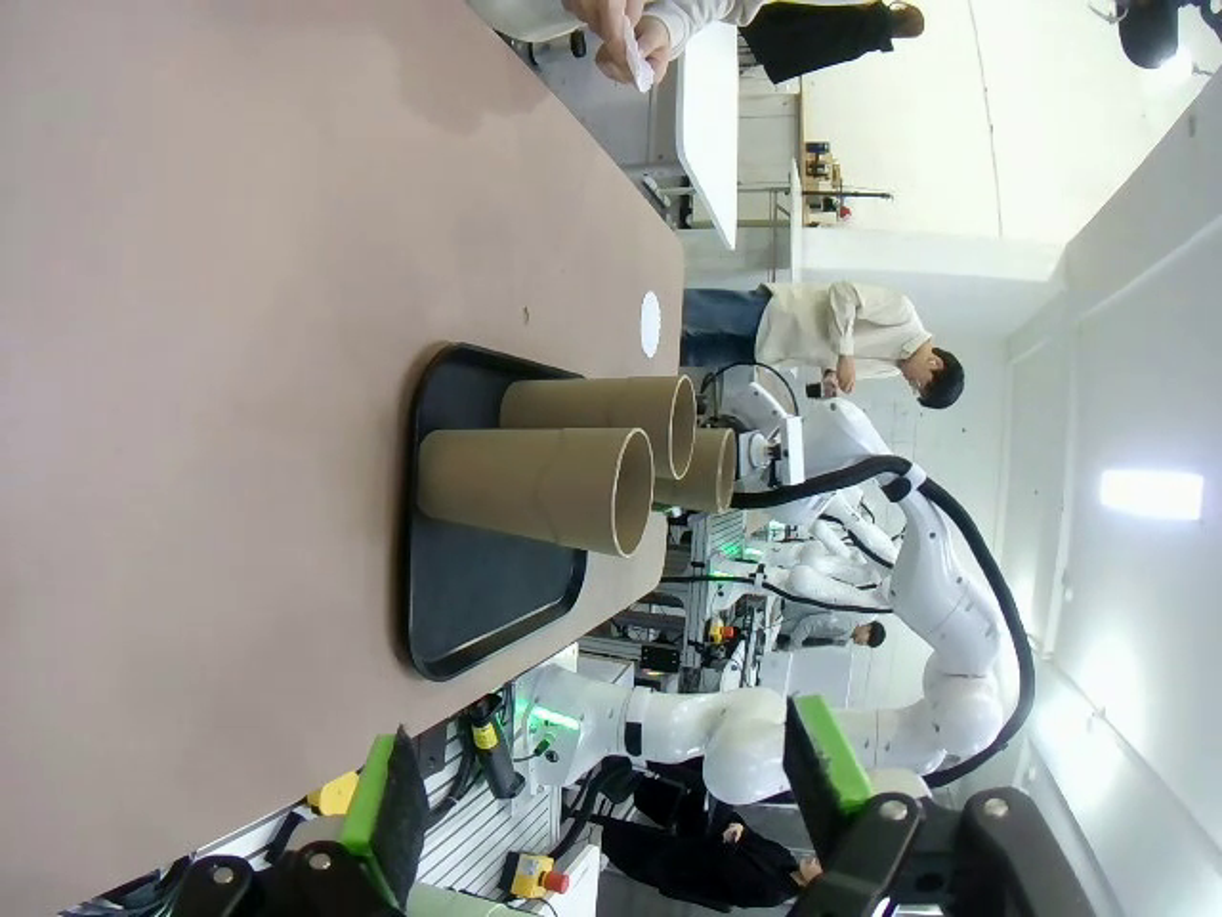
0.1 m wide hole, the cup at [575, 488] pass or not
yes
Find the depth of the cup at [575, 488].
It's about 42.7 cm away.
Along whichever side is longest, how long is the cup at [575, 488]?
16.9 cm end to end.
